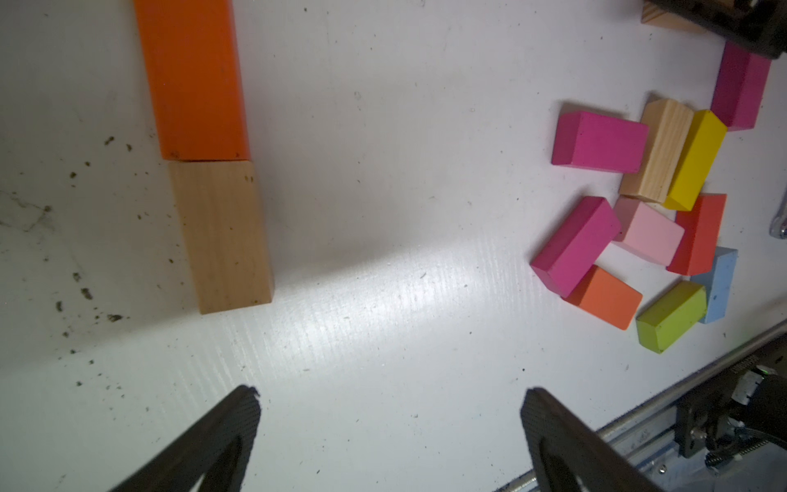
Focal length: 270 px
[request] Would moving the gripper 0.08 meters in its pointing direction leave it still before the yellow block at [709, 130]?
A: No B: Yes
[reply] B: Yes
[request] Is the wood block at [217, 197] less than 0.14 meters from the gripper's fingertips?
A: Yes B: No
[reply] A: Yes
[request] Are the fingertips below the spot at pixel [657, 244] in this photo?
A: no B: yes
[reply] B: yes
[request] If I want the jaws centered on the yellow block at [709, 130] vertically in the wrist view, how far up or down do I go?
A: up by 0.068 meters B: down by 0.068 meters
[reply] A: up by 0.068 meters
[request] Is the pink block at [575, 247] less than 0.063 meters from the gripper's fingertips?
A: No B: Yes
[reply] A: No
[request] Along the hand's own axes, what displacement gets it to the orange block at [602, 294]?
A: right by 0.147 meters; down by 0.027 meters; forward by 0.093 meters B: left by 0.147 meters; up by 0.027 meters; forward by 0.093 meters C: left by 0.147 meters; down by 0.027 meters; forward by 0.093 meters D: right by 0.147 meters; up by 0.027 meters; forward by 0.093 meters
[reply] A: right by 0.147 meters; down by 0.027 meters; forward by 0.093 meters
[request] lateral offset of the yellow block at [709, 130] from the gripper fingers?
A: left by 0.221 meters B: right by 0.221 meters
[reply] B: right by 0.221 meters
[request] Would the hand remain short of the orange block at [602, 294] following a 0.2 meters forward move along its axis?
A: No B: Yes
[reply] A: No
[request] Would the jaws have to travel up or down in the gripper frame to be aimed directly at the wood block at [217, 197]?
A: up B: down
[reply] A: up
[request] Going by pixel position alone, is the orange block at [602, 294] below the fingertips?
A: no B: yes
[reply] A: no
